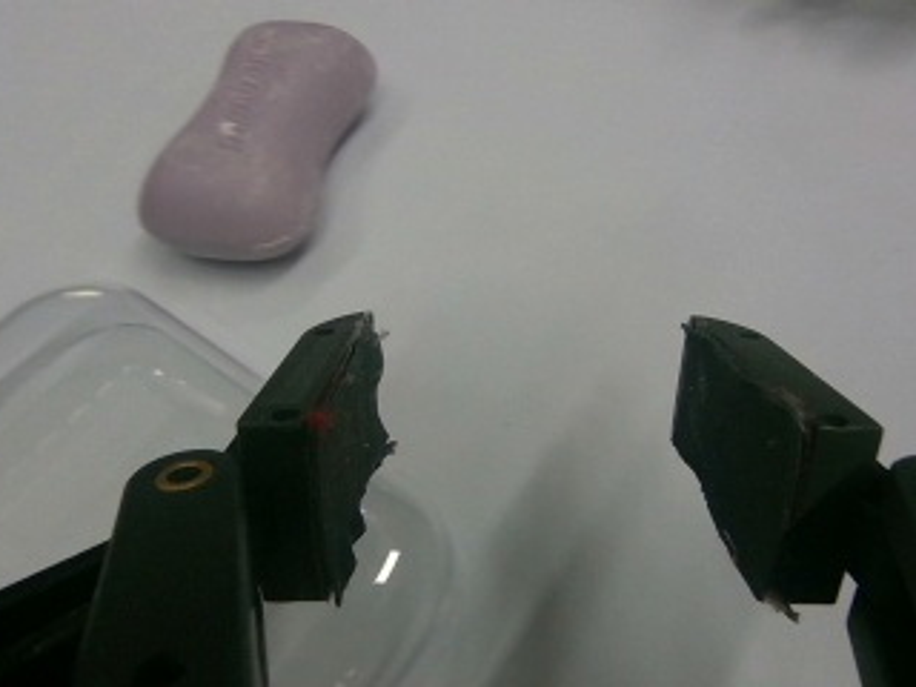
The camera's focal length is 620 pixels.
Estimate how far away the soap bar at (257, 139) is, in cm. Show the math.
Actual size ≈ 3.9 cm
Edges: (196, 112), (327, 170)
Size in pixels = √((327 − 196)² + (170 − 112)²) = 143 px
Distance = focal length × actual size ÷ size in pixels = 620 × 3.9 ÷ 143 = 16.9 cm
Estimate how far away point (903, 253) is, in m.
0.17
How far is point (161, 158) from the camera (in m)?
0.17
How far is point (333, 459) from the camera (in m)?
0.08
